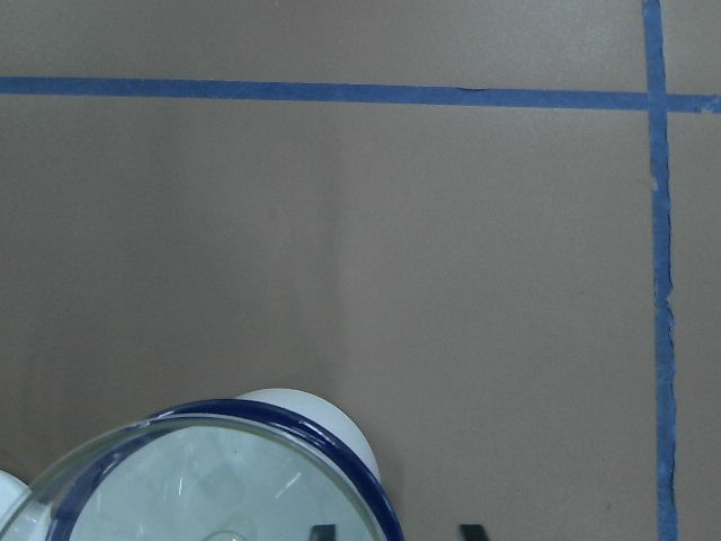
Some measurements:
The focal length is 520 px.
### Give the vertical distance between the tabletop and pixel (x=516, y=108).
0.0cm

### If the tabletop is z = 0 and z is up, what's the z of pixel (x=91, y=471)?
6.8cm

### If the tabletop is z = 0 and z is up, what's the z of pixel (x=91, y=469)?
6.8cm

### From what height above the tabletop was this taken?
26.1cm

